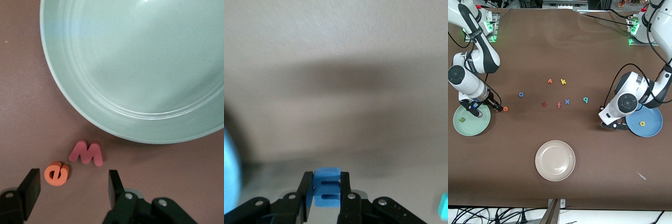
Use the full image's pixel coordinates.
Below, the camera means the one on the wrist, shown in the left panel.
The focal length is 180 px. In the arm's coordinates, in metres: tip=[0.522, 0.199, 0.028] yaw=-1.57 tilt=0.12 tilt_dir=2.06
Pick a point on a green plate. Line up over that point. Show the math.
Green plate: at (77, 103)
Going straight down, the gripper lands at: (79, 161)
Gap right in the picture ≈ 0.003 m
Gap up in the picture ≈ 0.068 m
Picture right, in the arm's axes = (cos(yaw), sin(yaw)) = (cos(-1.57), sin(-1.57)) = (0.001, -1.000)
Picture up, in the arm's axes = (-sin(yaw), cos(yaw)) = (1.000, 0.001)
Move = gap right × picture right + gap up × picture up = 0.003 × (0.001, -1.000) + 0.068 × (1.000, 0.001) = (0.068, -0.003) m
Goal = tip + move = (0.522, 0.199) + (0.068, -0.003) = (0.590, 0.196) m
Distance to move = √(0.068² + (-0.003)²) = 0.068 m
Already lined up (within 0.02 m)? 0.068 ≥ 0.02, so no
